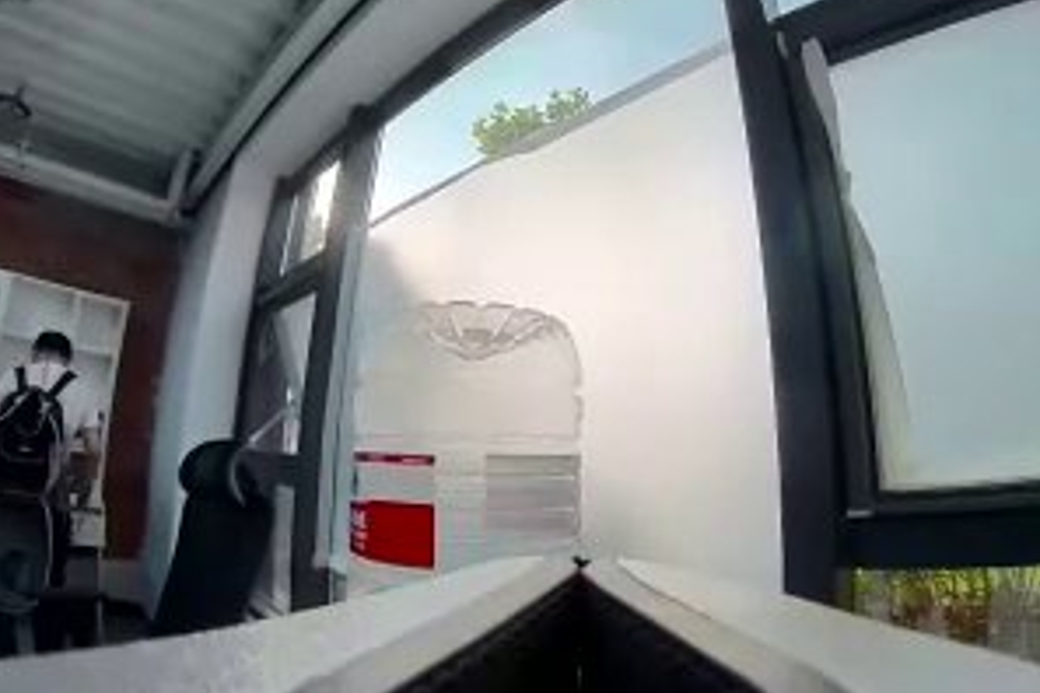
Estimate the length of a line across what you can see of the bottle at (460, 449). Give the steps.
Real size ≈ 21.4 cm
Opposite edges: (355, 449), (579, 449)
Apparent size = 579 - 355 = 224 px
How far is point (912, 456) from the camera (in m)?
0.647
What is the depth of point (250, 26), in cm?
194.0
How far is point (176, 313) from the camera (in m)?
2.749
